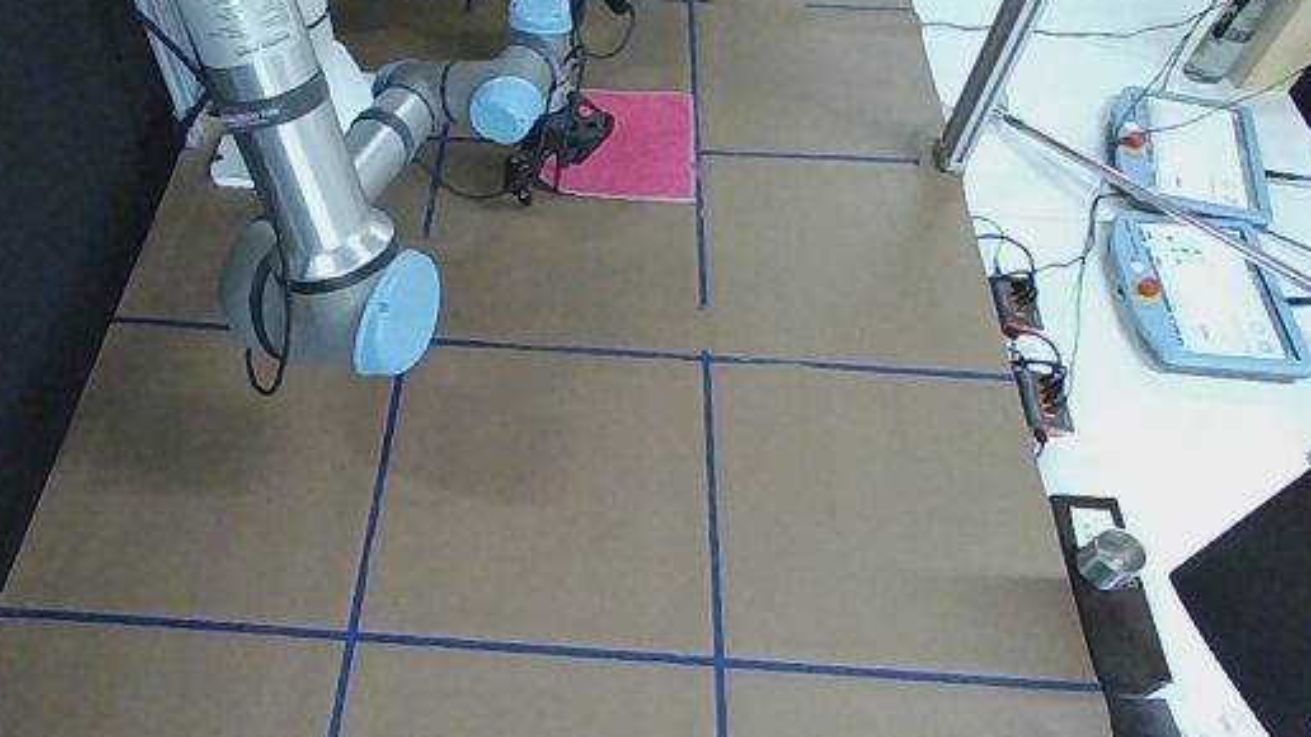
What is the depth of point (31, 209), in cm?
120.9
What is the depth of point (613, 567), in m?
1.066
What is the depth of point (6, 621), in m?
1.029
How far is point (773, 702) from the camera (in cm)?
98.1
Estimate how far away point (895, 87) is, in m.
1.556
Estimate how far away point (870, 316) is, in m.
1.274
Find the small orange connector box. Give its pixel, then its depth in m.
(1015, 293), 1.377 m
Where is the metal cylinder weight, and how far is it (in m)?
(1109, 560), 1.076 m
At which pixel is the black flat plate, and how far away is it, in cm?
(1121, 626), 106.6 cm
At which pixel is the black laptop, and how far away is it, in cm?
(1269, 595), 88.2 cm
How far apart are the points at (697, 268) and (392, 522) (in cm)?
56.4
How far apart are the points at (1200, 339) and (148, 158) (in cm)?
165.0
